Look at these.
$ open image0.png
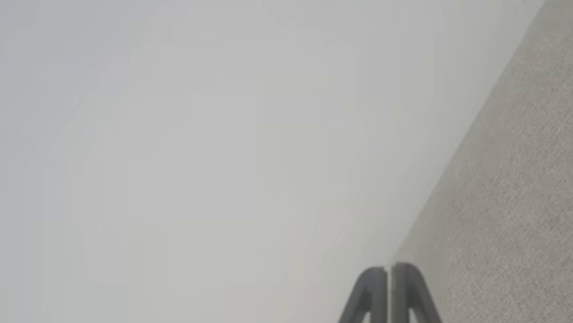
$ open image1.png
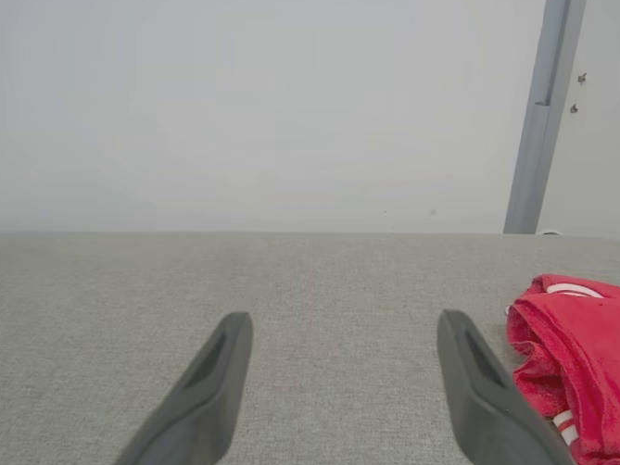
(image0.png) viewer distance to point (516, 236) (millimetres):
246
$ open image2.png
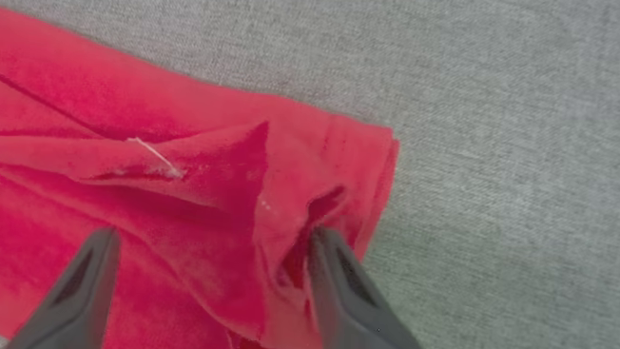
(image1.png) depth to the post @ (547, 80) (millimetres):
579
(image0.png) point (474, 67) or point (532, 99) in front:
point (532, 99)
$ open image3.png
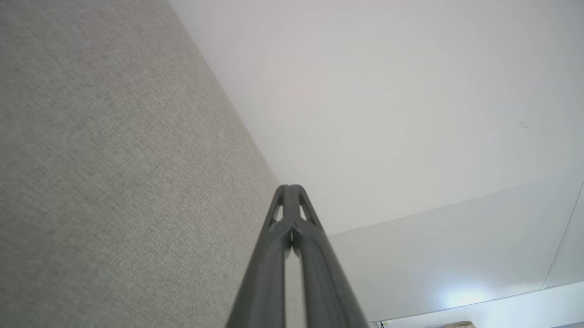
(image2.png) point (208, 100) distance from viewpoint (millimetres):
149
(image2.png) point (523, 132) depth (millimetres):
166
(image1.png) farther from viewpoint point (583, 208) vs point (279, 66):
point (583, 208)
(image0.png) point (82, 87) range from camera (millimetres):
540
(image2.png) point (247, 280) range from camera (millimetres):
136
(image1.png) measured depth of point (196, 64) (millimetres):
556
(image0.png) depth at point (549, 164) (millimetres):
242
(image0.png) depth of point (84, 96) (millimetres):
544
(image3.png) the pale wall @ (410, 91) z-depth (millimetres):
500
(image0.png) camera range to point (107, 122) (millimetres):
552
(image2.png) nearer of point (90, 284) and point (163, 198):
point (90, 284)
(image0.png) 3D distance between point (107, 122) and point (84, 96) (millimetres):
33
